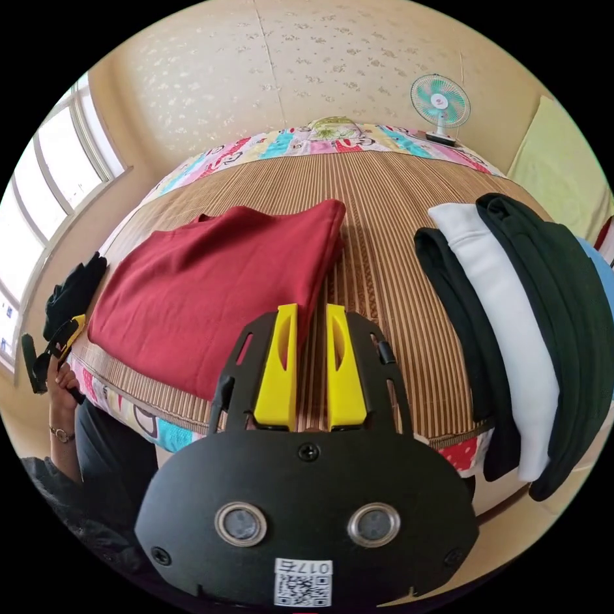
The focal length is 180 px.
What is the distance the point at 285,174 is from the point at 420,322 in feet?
1.75

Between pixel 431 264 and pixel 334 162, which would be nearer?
pixel 431 264

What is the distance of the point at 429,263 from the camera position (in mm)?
224

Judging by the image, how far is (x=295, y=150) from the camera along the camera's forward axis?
611 millimetres

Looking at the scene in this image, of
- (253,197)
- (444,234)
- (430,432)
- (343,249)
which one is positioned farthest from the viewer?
(253,197)

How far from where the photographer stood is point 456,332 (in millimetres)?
175

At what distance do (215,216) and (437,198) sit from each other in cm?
53.8

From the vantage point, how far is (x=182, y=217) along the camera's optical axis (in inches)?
17.31

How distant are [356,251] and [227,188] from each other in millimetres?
484

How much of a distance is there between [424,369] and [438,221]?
0.18 metres

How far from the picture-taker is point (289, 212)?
0.34m

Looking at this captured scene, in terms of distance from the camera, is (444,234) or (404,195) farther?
(404,195)

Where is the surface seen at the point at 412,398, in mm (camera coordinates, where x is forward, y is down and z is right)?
(152, 91, 105)

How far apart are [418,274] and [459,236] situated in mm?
79

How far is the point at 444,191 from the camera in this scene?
0.34 m

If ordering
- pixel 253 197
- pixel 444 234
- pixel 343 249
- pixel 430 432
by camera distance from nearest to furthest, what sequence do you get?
pixel 430 432 < pixel 444 234 < pixel 343 249 < pixel 253 197

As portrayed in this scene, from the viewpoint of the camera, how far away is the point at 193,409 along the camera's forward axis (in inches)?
7.02

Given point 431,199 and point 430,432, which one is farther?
point 431,199

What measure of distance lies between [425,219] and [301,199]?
0.26 m

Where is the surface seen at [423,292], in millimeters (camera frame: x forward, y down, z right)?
(213, -19, 153)

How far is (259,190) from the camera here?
431mm

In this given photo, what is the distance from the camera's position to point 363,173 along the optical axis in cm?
41.3

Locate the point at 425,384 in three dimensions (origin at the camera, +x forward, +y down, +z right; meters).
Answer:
(0.158, 0.080, 0.125)
